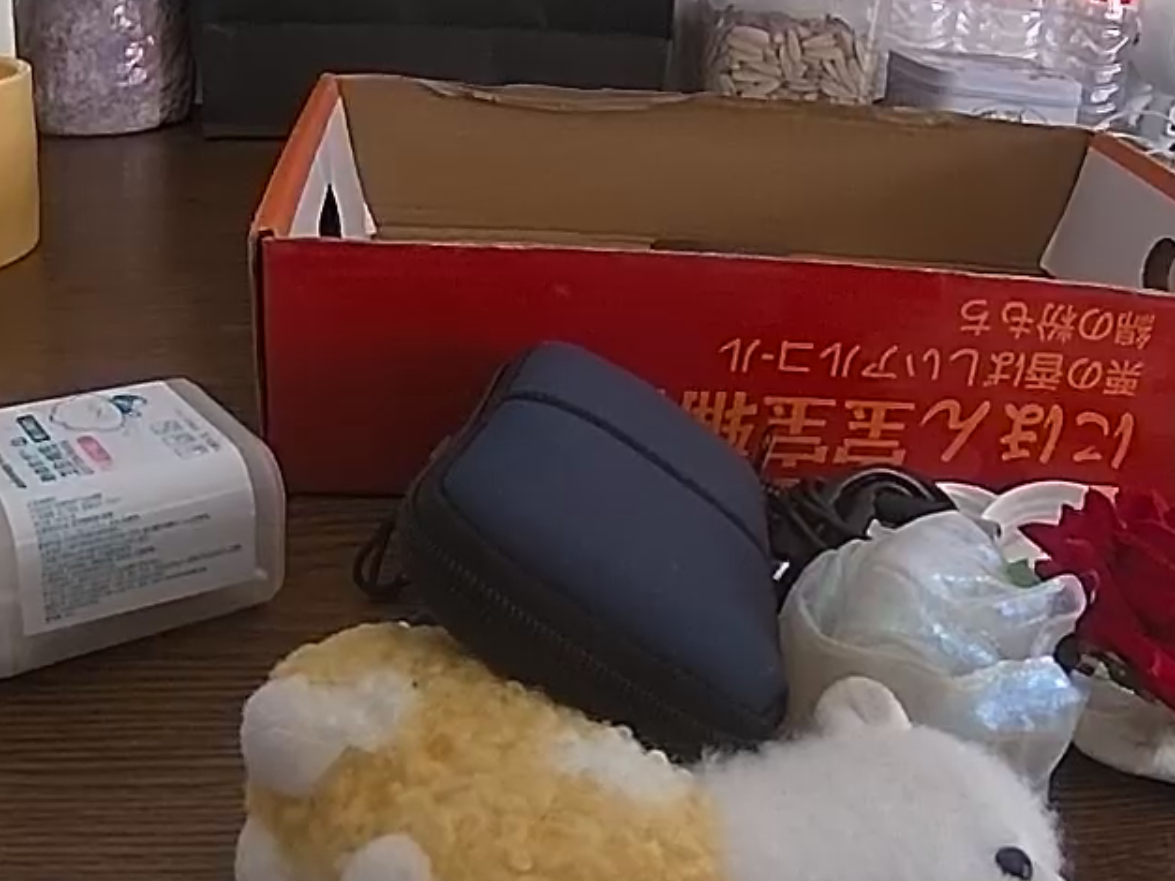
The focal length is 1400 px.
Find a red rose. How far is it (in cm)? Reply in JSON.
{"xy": [1166, 572], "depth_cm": 25.4}
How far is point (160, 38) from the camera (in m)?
0.721
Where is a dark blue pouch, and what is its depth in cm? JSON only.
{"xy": [583, 538], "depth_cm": 22.6}
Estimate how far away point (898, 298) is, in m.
0.350
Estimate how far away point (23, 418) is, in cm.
30.7
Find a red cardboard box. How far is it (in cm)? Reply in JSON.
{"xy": [979, 300], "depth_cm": 35.2}
